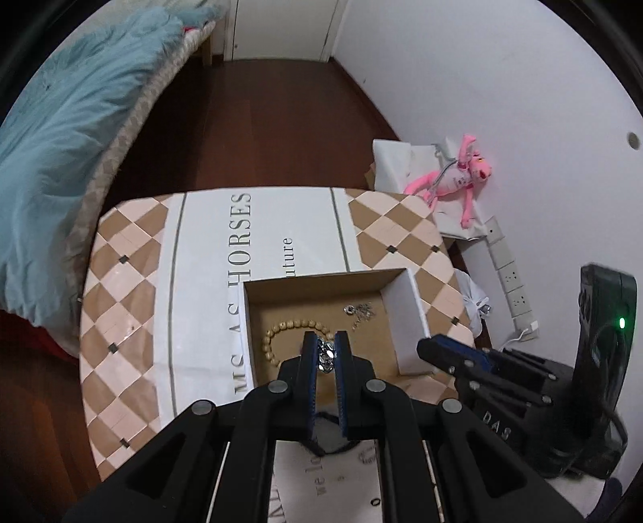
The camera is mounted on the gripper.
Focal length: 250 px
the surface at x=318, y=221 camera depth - 345 mm
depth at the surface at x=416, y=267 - 353 mm
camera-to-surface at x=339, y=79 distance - 1524 mm
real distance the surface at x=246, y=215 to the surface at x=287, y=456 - 310 mm
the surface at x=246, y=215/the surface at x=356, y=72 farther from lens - the surface at x=356, y=72
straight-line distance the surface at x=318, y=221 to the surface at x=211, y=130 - 1065 mm
